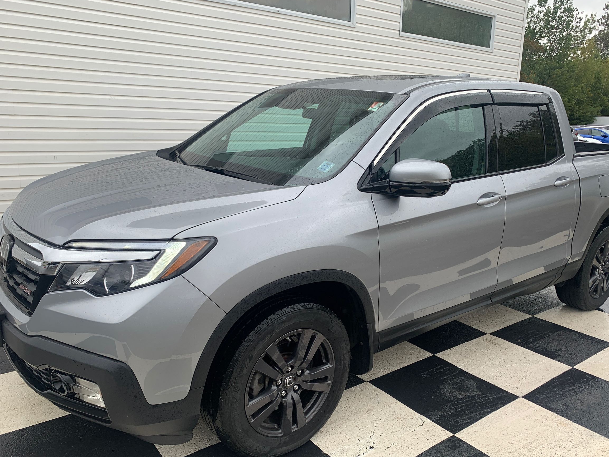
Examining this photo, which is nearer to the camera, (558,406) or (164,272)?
(164,272)

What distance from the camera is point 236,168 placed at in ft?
8.20

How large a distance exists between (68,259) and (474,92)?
84.9 inches

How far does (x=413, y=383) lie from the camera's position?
2799mm

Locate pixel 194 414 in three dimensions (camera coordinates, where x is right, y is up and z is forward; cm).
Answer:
(-39, -66, 184)

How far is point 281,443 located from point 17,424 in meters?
1.18

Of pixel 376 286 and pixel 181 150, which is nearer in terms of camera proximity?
pixel 376 286

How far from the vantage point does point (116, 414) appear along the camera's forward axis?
173 centimetres

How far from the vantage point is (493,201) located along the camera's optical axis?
2.69 m

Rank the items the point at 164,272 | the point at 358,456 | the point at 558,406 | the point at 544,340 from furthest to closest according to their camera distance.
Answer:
the point at 544,340 → the point at 558,406 → the point at 358,456 → the point at 164,272

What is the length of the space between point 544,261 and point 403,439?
1.53m

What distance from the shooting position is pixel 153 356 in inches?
66.9

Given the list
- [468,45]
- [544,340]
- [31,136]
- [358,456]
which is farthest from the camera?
[468,45]

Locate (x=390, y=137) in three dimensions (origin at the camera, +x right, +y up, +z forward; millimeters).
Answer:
(391, 414, 2350)

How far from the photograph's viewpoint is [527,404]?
264cm

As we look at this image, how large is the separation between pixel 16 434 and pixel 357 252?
5.43ft

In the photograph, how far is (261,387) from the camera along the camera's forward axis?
6.71ft

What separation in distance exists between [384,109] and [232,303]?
4.03 feet

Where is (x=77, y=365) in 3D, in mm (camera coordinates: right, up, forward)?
(-738, -447, 1701)

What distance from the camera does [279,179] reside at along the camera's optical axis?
2.24 m

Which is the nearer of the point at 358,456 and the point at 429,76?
the point at 358,456

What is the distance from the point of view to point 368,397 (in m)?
2.66

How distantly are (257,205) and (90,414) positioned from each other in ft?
3.05
